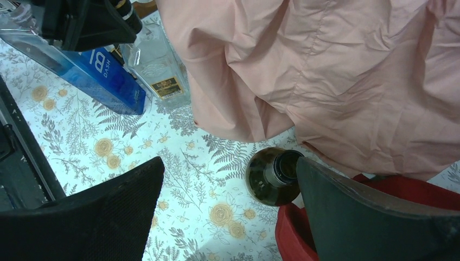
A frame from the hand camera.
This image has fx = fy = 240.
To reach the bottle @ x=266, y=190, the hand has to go right.
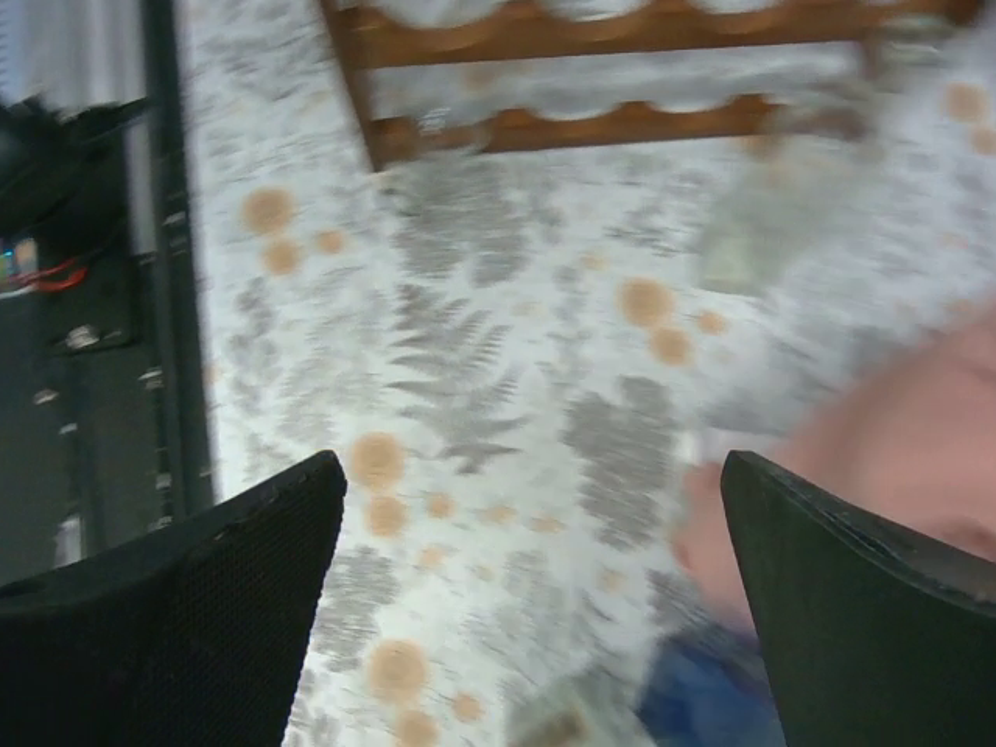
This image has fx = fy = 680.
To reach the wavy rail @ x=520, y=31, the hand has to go left.
